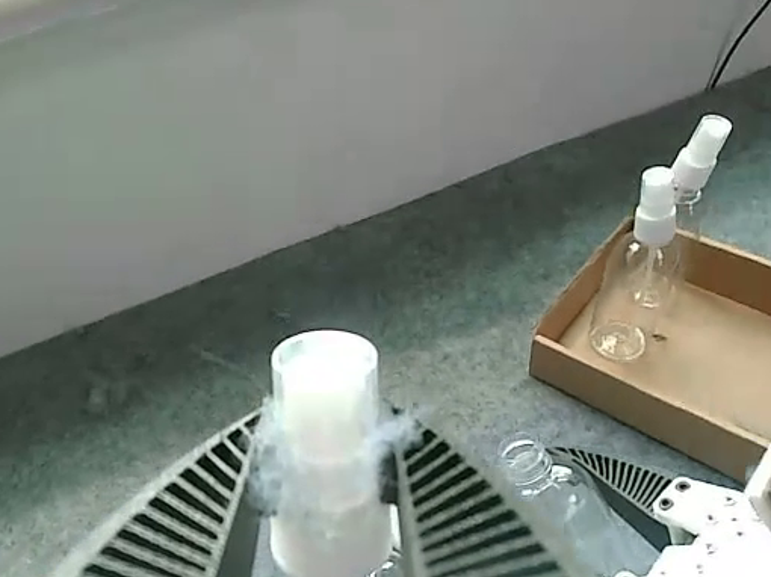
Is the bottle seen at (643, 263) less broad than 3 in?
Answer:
Yes.
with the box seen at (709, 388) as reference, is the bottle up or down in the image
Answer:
Up.
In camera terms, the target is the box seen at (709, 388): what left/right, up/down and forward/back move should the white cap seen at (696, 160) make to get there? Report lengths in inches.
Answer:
1 in right, 6 in down and 1 in forward.
